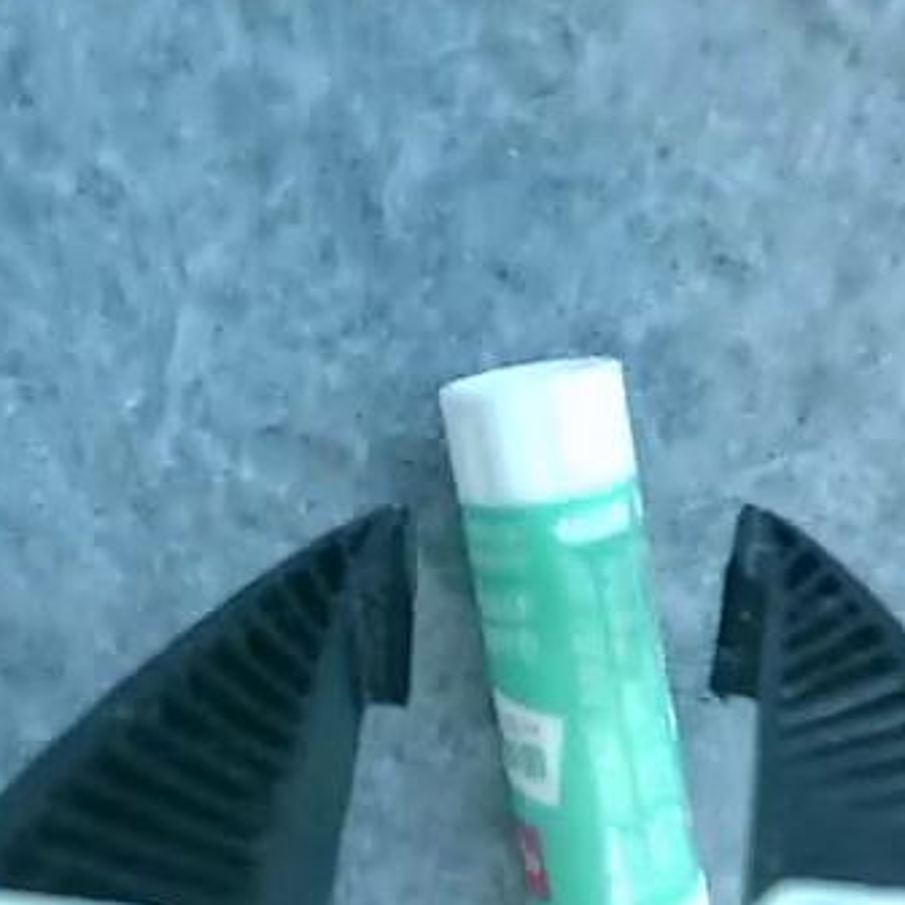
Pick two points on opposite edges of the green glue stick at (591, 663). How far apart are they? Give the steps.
True span ≈ 1.9 cm
Endpoints: (490, 680), (663, 652)
Apparent span = √((663 − 490)² + (680 − 652)²) = 175 px
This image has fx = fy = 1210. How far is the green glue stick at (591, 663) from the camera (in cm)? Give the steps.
Distance = focal length × true span ÷ apparent span = 1210 × 1.9 ÷ 175 = 13.1 cm
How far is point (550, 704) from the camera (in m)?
0.13
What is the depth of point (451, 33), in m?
0.15
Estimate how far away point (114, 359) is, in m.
0.14
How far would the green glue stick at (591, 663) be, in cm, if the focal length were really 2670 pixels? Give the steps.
Distance = focal length × true span ÷ apparent span = 2670 × 1.9 ÷ 175 = 29.0 cm
